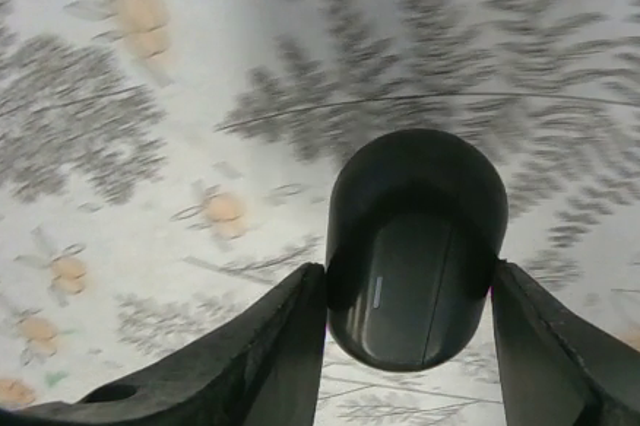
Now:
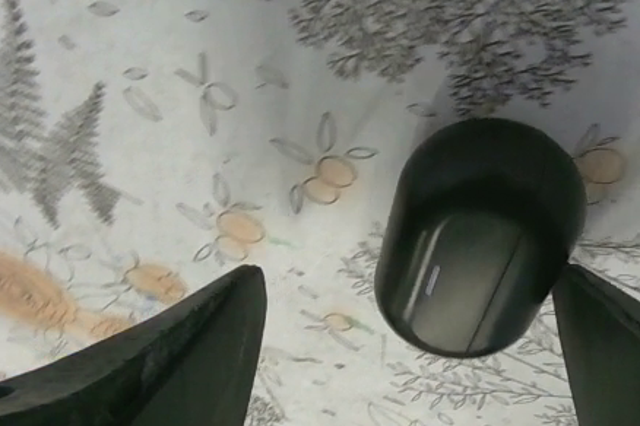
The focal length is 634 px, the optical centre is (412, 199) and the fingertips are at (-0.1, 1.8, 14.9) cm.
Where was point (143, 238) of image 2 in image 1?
out of view
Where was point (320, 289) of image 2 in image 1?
[120, 360]
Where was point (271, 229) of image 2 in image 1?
[57, 324]
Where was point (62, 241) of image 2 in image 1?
out of view
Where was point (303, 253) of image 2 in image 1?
[89, 334]
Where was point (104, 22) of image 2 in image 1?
out of view
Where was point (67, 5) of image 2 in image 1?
out of view
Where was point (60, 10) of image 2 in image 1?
out of view
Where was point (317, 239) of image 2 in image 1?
[91, 321]
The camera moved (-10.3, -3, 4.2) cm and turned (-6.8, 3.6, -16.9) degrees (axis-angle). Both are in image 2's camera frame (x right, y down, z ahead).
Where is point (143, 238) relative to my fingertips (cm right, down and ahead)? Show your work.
Same point in image 1: out of view, so can't triangulate
Depth by eye ≈ 18.1 cm
Right of the camera = (x - centre x) * depth / focal length = (143 - 412) * 18.1 / 634 = -7.7 cm
Down from the camera = (y - centre y) * depth / focal length = (238 - 199) * 18.1 / 634 = 1.1 cm
Offset = (right, down, depth) - fingertips = (-7.7, 1.1, 18.1) - (-0.1, 1.8, 14.9) = (-7.6, -0.7, 3.2) cm
Between the fingers? no
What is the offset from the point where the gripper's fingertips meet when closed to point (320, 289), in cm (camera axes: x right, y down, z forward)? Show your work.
Same point in image 1: (120, 360)
Lens distortion: small
Without the rotation = (120, 360) rotated by (6.8, -3.6, 16.9) degrees = (51, 188)
Parallax in x = 51 - 320 = -269 px
Pixels from centre = 51 - 412 = -361 px
Depth = (focal length * move right - pixels from centre * move ahead) / parallax = (634 * (-10.3) - (-361) * 4.2) / (-269) = (-6530.2 - (-1516.2)) / (-269) = -5014 / (-269) = 18.6 cm
Right of the camera = (x - centre x) * depth / focal length = (320 - 412) * 18.6 / 634 = -2.7 cm
Down from the camera = (y - centre y) * depth / focal length = (289 - 199) * 18.6 / 634 = 2.6 cm
Offset = (right, down, depth) - fingertips = (-2.7, 2.6, 18.6) - (-0.1, 1.8, 14.9) = (-2.6, 0.8, 3.7) cm
Between the fingers? no
